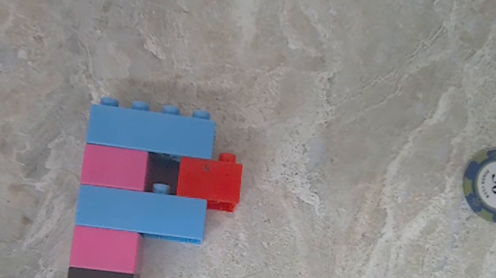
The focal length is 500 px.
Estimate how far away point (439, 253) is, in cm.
28.7
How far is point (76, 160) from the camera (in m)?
0.281
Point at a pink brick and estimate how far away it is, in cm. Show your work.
Position in the image: (103, 248)
Opposite edges: (72, 246), (137, 253)
Size in the image = sqrt((137 - 72)^2 + (253 - 246)^2) = 65 px
Actual size ≈ 3.2 cm
Depth = focal length * actual size / size in the image = 500 * 3.2 / 65 = 24.6 cm
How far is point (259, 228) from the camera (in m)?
0.282
